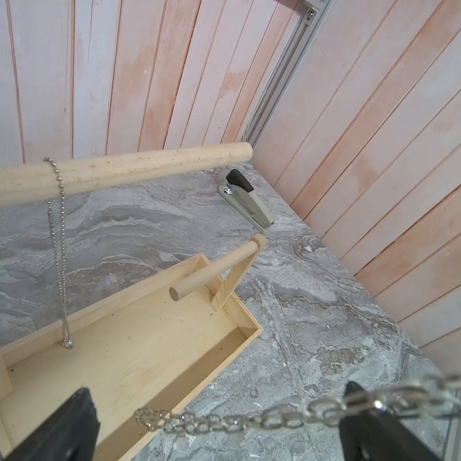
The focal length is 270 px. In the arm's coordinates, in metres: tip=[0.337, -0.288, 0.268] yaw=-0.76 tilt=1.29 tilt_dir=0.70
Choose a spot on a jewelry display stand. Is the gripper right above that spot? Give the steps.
Jewelry display stand: at (139, 357)
Going straight down, the gripper lands: below the picture
Gap right in the picture ~ -0.004 m
Gap up in the picture ~ 0.115 m
Picture right, in the arm's axes = (cos(yaw), sin(yaw)) = (cos(-0.76), sin(-0.76)) = (0.725, -0.689)
Picture up, in the arm's axes = (-sin(yaw), cos(yaw)) = (0.689, 0.725)
Move = gap right * picture right + gap up * picture up = -0.004 * (0.725, -0.689) + 0.115 * (0.689, 0.725) = (0.076, 0.086) m
New position = tip + move = (0.337, -0.288) + (0.076, 0.086) = (0.413, -0.202) m
Distance to move = sqrt(0.076**2 + 0.086**2) = 0.115 m
Lined up (within 0.02 m)? 0.115 >= 0.02, so no
